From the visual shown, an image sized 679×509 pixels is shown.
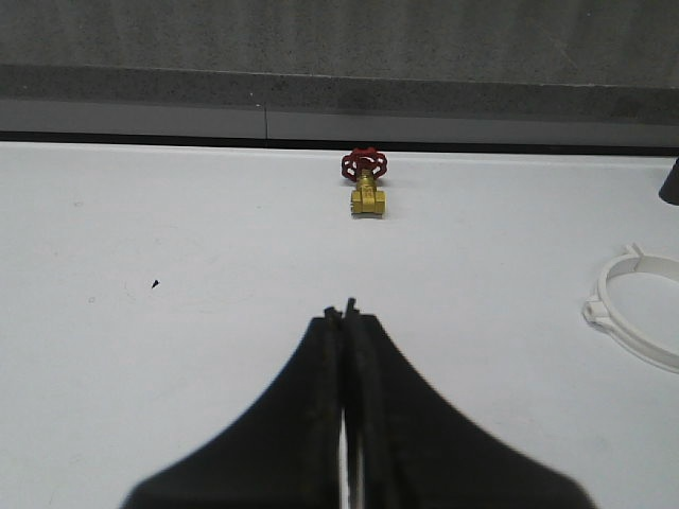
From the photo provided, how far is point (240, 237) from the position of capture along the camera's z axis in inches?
20.33

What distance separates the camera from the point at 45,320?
0.42 meters

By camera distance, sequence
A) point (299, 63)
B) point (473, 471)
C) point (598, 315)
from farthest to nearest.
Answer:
point (299, 63), point (598, 315), point (473, 471)

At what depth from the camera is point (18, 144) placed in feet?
2.04

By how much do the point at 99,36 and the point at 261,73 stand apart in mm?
217

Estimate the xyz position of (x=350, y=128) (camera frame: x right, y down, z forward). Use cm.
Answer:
(1.2, -12.5, 63.4)

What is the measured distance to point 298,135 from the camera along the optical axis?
0.64 metres

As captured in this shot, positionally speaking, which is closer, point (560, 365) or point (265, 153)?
point (560, 365)

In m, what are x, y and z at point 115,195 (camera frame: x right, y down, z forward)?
(-0.240, -0.038, 0.557)

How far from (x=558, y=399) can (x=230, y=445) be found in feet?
1.26

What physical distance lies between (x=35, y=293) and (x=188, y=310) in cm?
13.2

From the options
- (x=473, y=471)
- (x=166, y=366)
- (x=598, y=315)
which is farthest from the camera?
(x=598, y=315)

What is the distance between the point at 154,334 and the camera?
421 millimetres

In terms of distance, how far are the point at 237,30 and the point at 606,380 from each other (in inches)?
22.44

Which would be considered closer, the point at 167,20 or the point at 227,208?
the point at 227,208

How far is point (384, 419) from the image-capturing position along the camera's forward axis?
76mm

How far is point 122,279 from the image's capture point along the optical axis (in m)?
0.46

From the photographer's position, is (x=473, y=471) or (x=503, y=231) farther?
(x=503, y=231)

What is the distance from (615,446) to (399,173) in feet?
1.16

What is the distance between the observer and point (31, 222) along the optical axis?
0.52 metres

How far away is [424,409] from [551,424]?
34.6 cm

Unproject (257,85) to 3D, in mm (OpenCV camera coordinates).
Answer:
(-94, -165, 592)

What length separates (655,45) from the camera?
70.5 centimetres
